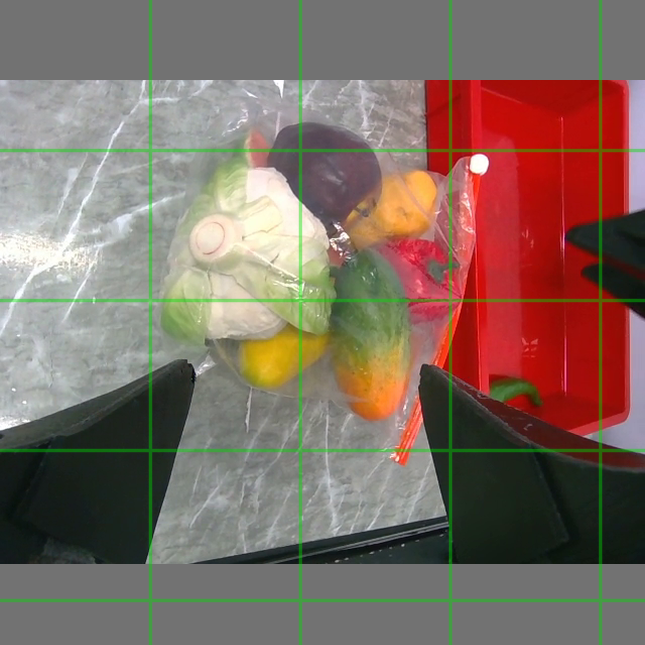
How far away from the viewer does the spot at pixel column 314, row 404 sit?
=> 36.9 cm from the camera.
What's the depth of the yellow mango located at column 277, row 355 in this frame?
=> The yellow mango located at column 277, row 355 sits about 27.1 cm away.
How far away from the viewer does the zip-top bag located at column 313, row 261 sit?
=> Maybe 24.6 cm.
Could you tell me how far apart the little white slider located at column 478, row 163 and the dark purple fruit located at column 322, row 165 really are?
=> I get 14.2 cm.
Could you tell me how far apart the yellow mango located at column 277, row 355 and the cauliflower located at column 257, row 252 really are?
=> Around 7.3 cm, point to point.
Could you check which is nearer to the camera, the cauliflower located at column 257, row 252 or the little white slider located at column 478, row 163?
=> The cauliflower is nearer.
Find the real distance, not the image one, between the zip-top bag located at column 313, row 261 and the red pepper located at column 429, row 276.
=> The distance is about 10.5 cm.
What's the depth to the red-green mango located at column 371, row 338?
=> 25.6 cm from the camera.
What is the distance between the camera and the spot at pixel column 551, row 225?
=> The spot at pixel column 551, row 225 sits about 54.0 cm away.
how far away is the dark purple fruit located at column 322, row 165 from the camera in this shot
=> Depth: 26.9 cm.
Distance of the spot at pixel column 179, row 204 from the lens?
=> I'd estimate 30.8 cm.
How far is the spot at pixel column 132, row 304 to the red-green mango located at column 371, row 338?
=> Just about 17.9 cm.
